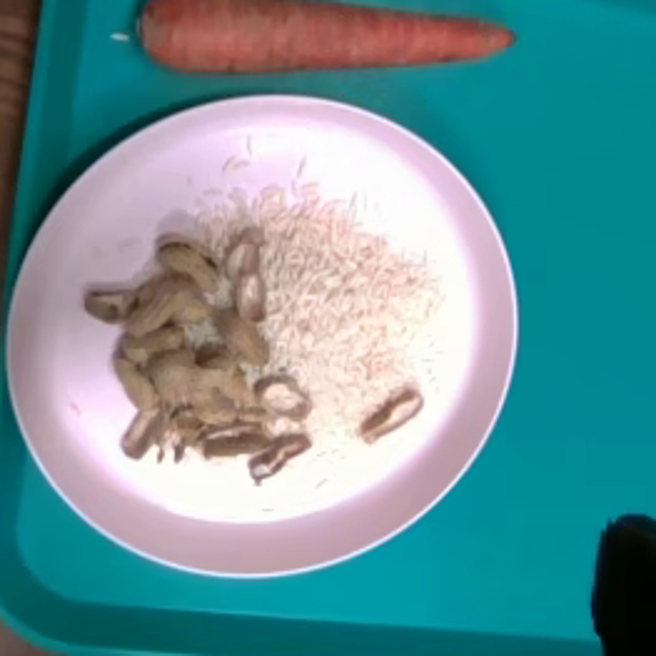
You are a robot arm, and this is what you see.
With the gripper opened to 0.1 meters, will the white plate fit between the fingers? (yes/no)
no
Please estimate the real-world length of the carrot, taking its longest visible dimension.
roughly 0.125 meters
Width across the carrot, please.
roughly 0.021 meters
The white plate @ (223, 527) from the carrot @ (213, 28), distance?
roughly 0.193 meters
